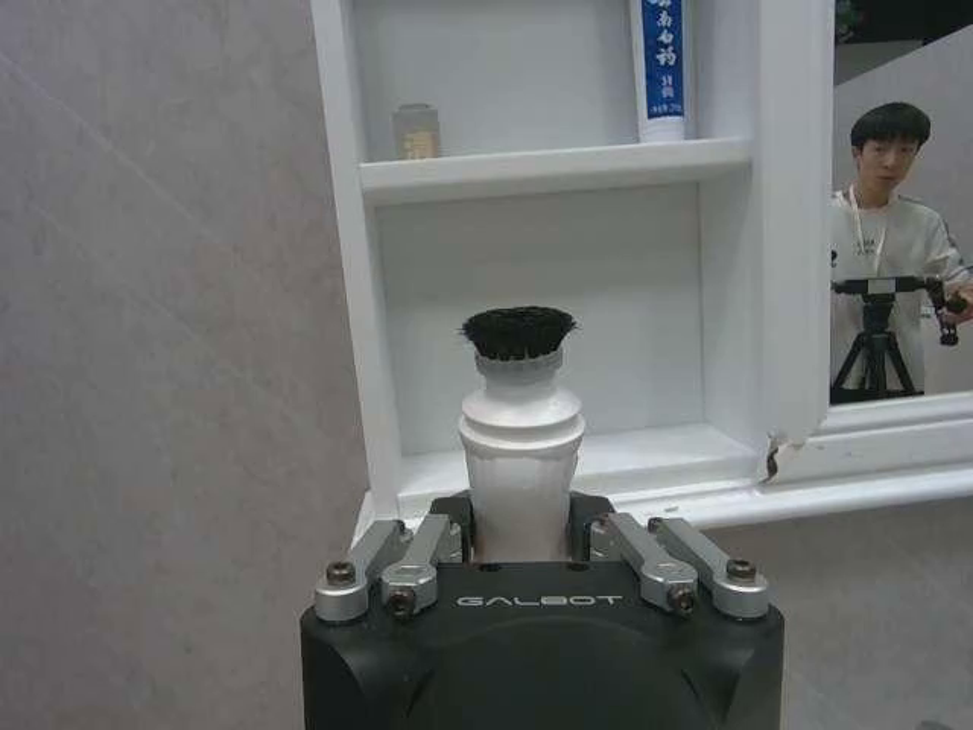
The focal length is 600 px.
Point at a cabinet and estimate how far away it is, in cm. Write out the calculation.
Position in the image: (548, 169)
Edges: (342, 261), (826, 261)
Apparent size = 826 - 342 = 484 px
Physical size: about 31.0 cm
Depth = focal length * physical size / apparent size = 600 * 31.0 / 484 = 38.4 cm
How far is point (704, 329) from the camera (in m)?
0.49
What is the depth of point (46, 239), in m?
0.45
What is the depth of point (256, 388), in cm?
47.5
